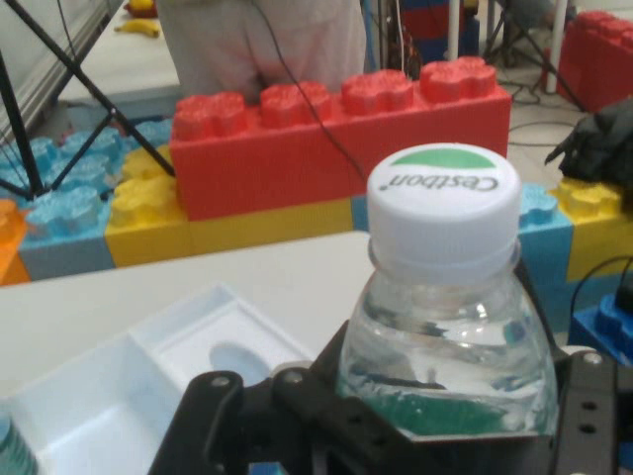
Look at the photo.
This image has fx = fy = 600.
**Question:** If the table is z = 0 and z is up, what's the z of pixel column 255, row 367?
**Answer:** About 2.4 inches.

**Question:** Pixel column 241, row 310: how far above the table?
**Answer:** About 3.0 inches.

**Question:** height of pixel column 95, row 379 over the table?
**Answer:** About 1.8 inches.

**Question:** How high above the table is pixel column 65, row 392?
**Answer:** About 2.0 inches.

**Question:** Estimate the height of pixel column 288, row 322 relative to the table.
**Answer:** About 0.0 inches.

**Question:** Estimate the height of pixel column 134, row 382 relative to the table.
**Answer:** About 0.7 inches.

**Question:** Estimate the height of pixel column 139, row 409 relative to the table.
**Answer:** About 0.0 inches.

